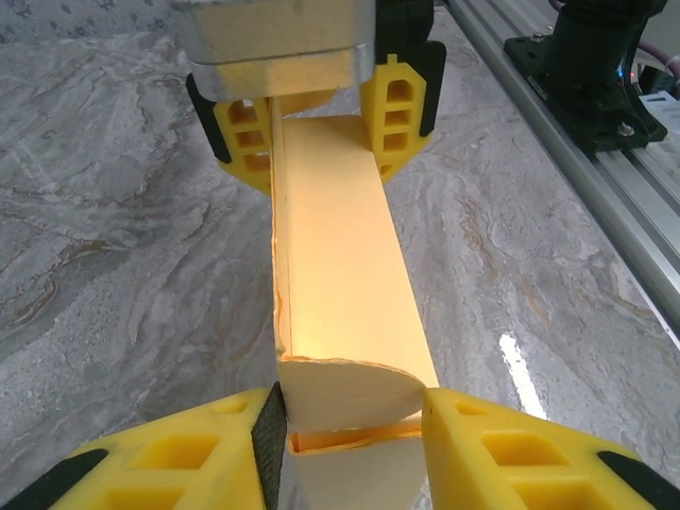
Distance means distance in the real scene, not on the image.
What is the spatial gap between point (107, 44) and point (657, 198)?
616 mm

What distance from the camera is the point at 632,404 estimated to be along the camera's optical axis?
0.668ft

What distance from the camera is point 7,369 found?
0.232 m

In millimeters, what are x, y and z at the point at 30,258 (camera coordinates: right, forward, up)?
(-219, 287, -2)

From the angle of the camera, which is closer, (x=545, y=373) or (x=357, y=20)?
(x=357, y=20)

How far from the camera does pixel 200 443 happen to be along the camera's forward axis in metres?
0.071

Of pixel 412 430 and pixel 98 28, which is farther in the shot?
pixel 98 28

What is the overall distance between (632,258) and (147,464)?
29.9cm

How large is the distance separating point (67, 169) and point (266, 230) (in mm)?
199

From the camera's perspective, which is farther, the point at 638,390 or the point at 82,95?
the point at 82,95

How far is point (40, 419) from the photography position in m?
0.213

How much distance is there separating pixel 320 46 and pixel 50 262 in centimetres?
28.3

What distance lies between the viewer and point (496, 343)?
229 mm

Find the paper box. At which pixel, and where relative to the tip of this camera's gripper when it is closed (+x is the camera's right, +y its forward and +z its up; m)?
[340,255], offset (-0.003, 0.032, 0.035)

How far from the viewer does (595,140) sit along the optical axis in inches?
12.97

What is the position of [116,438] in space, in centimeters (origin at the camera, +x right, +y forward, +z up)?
(-3.7, 6.7, -3.0)

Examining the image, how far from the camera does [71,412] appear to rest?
0.702ft

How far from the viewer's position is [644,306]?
0.239 meters
